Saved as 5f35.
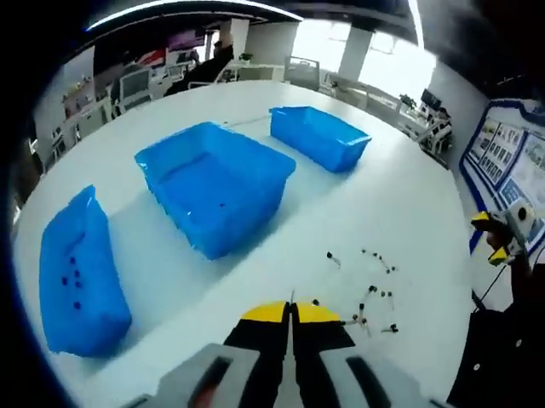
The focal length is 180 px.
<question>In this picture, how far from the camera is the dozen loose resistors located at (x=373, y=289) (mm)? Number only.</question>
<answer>157</answer>
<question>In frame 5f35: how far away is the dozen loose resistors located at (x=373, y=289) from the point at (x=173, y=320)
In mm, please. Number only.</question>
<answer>188</answer>
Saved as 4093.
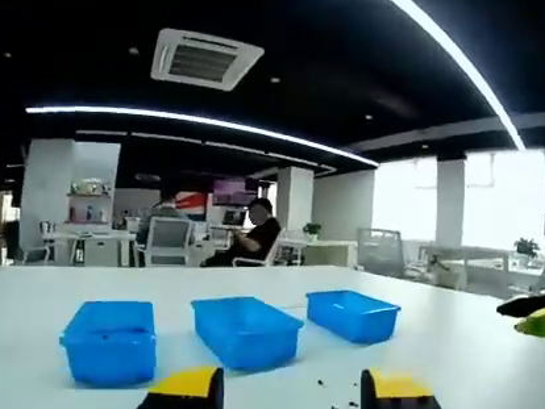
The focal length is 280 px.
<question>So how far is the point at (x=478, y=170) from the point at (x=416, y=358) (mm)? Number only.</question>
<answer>4906</answer>
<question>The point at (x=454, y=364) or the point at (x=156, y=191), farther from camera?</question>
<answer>point at (x=156, y=191)</answer>
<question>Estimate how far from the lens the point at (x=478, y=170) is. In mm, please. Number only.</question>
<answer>3829</answer>
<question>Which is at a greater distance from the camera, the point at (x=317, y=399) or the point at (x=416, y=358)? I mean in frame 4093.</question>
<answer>point at (x=416, y=358)</answer>
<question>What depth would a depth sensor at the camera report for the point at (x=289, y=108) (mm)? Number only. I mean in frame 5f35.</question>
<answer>308</answer>
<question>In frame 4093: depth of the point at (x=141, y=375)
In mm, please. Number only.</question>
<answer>247</answer>
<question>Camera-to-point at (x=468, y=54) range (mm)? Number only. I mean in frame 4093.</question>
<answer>1773</answer>
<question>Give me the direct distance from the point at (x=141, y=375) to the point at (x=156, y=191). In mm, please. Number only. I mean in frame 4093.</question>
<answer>5100</answer>
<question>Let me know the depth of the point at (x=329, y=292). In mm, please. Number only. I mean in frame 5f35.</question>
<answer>152</answer>
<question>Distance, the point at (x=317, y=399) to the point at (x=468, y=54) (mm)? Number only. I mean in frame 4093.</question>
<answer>2794</answer>
